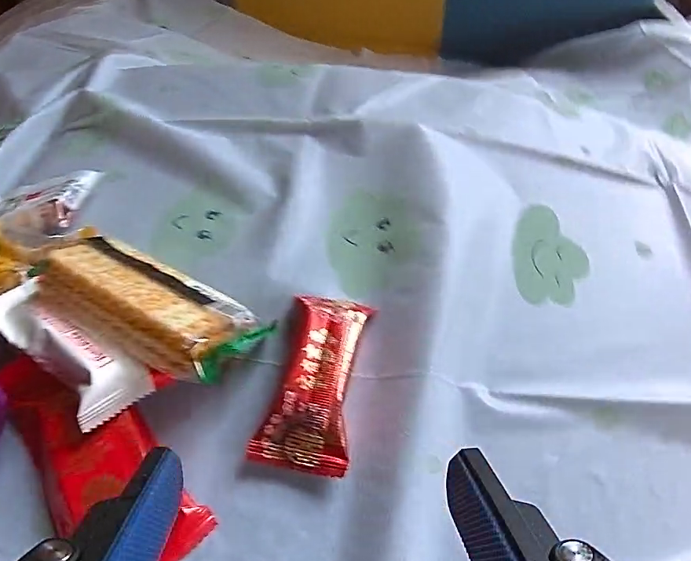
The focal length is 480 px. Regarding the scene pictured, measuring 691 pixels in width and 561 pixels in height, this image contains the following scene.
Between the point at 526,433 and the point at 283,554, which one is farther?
the point at 526,433

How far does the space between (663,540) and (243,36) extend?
30.17 inches

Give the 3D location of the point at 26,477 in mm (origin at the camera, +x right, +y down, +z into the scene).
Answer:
(-133, 80, 158)

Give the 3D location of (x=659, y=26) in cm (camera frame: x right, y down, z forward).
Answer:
(50.4, -41.7, 57.2)

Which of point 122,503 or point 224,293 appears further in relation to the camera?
point 224,293

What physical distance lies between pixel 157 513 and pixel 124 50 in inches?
18.44

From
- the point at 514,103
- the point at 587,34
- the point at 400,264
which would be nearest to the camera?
the point at 400,264

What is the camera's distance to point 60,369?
0.163m

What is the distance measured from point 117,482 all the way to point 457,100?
312 millimetres

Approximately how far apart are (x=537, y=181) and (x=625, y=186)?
0.069m

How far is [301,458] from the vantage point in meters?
0.168

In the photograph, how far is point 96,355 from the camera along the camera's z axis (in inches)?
6.37

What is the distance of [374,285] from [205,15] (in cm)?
65.9

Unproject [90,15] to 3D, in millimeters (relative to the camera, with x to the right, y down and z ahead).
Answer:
(-306, -341, 475)

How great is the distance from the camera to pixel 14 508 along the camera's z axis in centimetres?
14.8

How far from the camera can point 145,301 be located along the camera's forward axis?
172 millimetres

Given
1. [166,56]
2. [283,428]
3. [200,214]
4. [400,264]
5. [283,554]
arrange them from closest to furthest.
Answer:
[283,554]
[283,428]
[400,264]
[200,214]
[166,56]

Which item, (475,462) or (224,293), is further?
(224,293)

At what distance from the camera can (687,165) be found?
11.80 inches

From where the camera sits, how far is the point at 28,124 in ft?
0.998

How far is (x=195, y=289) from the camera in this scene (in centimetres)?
19.3

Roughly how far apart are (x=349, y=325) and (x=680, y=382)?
16.8cm

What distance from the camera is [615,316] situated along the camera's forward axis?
21.7 cm
